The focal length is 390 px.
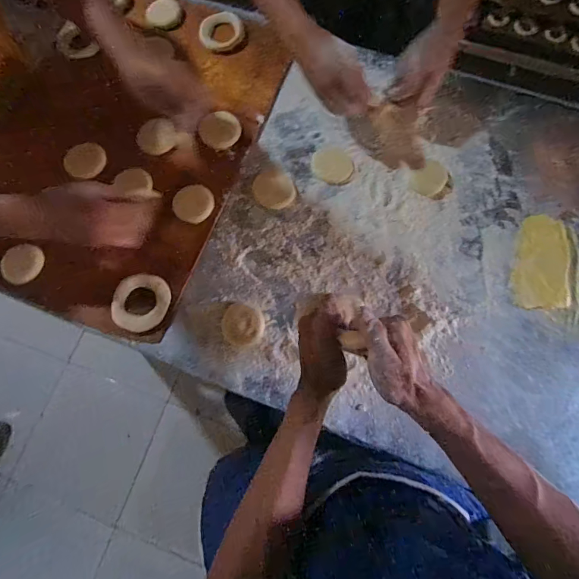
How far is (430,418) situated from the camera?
40.4 centimetres

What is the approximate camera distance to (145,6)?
0.675 meters

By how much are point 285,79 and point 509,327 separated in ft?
1.749

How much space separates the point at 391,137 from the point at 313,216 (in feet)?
0.636

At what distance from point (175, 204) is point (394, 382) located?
40.6cm

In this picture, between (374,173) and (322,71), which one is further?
(374,173)

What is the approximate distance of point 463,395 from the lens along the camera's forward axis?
1.795ft

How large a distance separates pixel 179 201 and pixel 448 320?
17.14 inches

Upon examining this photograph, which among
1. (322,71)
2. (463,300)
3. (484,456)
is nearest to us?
(484,456)

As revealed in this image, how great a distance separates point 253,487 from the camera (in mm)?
427

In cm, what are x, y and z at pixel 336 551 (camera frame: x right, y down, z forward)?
(4.6, 25.9, 42.5)

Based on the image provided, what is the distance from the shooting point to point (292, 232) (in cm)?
59.8

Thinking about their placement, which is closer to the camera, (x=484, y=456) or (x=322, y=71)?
(x=484, y=456)

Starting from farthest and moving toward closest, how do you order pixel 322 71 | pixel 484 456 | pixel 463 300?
pixel 463 300 > pixel 322 71 > pixel 484 456

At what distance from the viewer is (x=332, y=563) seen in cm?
41.8

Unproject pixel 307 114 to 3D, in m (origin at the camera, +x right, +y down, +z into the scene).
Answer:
(0.030, -0.305, 0.643)

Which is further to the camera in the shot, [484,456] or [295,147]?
[295,147]

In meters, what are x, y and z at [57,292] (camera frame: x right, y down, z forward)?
(-0.351, 0.002, 0.580)

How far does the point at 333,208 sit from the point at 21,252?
0.469 metres

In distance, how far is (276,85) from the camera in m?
0.646

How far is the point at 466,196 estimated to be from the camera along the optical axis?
61.0cm

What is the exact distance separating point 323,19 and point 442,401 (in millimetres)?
647

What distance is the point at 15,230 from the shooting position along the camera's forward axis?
567mm
